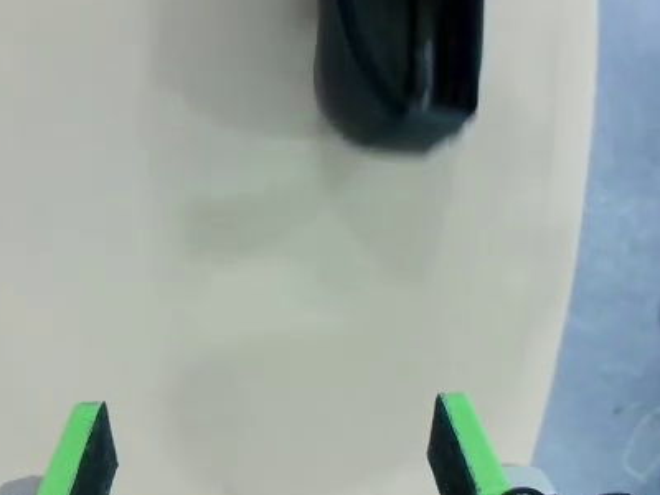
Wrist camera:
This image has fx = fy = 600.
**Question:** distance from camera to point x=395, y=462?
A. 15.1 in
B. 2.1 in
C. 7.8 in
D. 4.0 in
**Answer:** A. 15.1 in

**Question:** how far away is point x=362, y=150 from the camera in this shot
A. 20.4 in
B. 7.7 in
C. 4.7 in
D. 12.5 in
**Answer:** D. 12.5 in

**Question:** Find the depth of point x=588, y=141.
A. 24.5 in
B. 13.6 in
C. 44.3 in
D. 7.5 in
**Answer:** B. 13.6 in

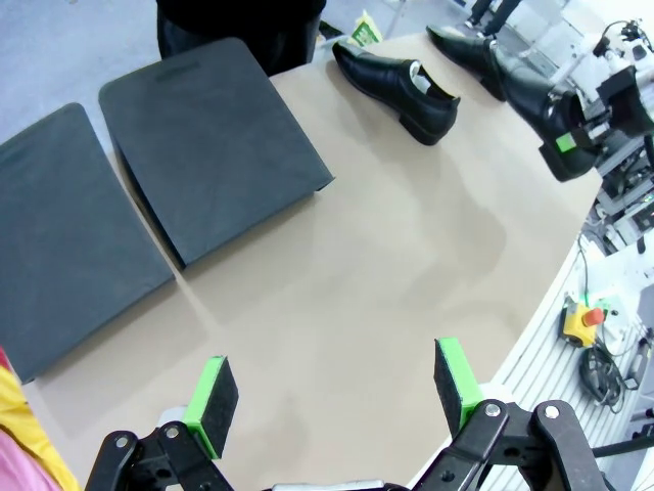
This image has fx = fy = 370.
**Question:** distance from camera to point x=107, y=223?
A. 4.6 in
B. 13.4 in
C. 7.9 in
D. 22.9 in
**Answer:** B. 13.4 in

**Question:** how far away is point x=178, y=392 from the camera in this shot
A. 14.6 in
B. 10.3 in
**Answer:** A. 14.6 in

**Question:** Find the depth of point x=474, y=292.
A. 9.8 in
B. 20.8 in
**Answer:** B. 20.8 in

